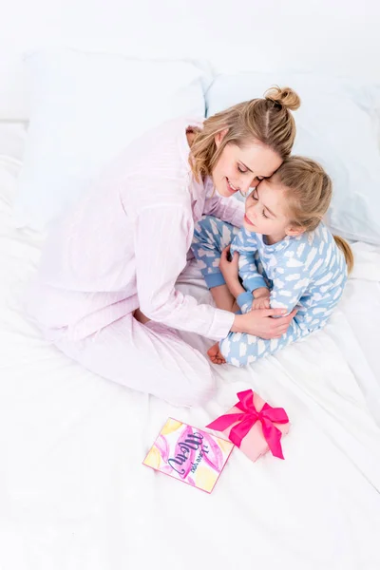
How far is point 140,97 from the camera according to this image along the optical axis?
1.67 meters

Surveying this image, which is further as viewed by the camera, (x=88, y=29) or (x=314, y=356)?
(x=88, y=29)

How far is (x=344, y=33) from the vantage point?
1763 mm

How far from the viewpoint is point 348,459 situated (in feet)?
3.82

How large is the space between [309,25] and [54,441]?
4.79ft

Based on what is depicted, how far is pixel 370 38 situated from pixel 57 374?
1431mm

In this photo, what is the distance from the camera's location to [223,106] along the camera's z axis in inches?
67.9

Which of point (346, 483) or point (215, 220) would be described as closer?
point (346, 483)

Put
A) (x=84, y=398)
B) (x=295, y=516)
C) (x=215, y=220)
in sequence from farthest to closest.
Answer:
(x=215, y=220), (x=84, y=398), (x=295, y=516)

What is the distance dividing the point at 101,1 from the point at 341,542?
1643mm

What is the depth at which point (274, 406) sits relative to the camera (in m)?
1.29

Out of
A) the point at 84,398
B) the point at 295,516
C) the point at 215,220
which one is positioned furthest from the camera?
the point at 215,220

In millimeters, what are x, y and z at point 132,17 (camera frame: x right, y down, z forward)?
(-184, -856, 1757)

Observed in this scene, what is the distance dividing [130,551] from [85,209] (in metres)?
0.75

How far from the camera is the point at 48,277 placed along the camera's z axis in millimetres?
1370

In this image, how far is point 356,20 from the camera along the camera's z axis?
174 cm

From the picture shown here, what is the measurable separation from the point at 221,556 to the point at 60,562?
0.29 meters

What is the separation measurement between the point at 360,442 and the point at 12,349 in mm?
842

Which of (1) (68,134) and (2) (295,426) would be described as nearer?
(2) (295,426)

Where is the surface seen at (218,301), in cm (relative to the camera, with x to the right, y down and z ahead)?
(8, 5, 153)

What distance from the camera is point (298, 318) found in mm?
1438

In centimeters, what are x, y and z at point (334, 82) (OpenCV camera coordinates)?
(45, -64, 172)

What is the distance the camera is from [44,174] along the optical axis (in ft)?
5.37
